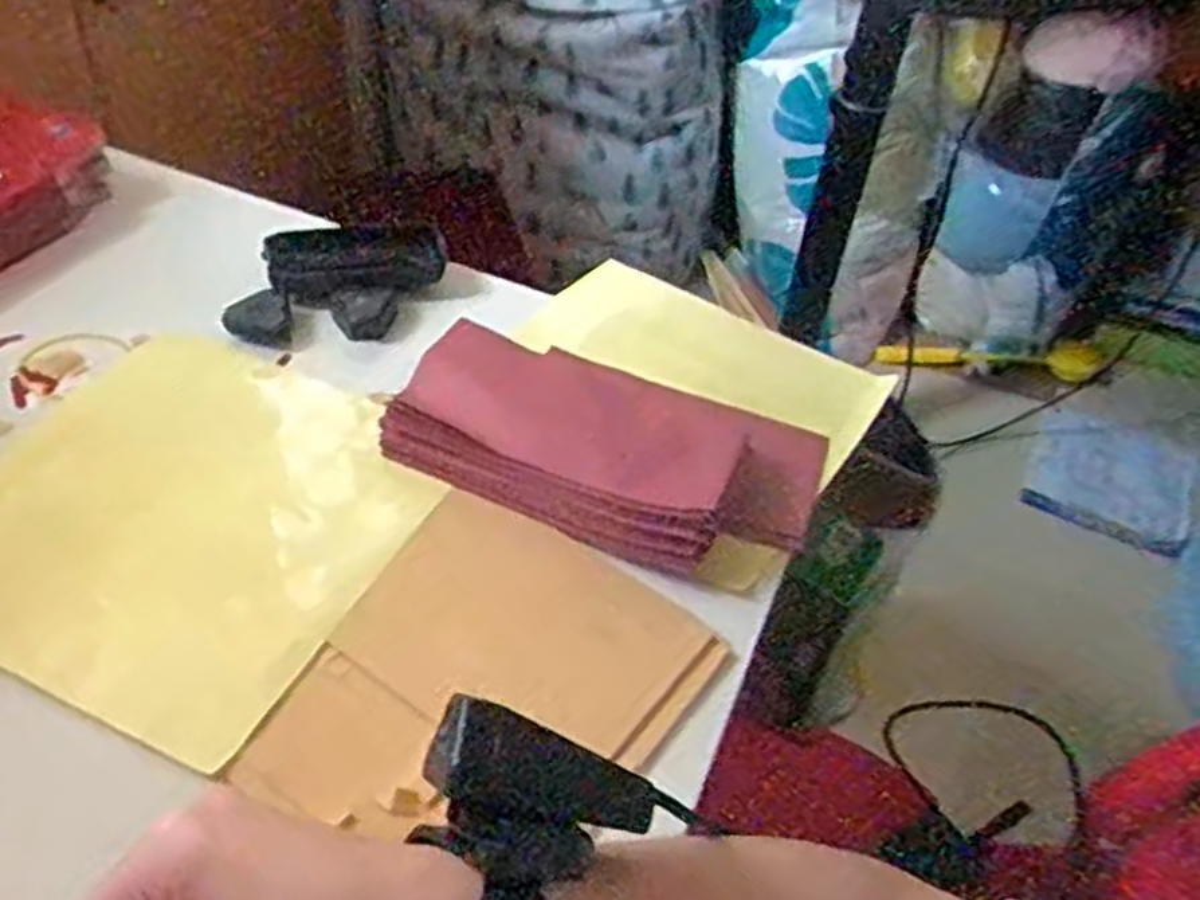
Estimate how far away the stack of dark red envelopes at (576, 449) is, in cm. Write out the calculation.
Endpoints: (398, 392), (806, 525)
Physical size ≈ 23.8 cm
Size in the image = √((806 - 398)² + (525 - 392)²) = 429 px
Focal length ≈ 1020 px
Depth = focal length × physical size / size in the image = 1020 × 23.8 / 429 = 56.6 cm
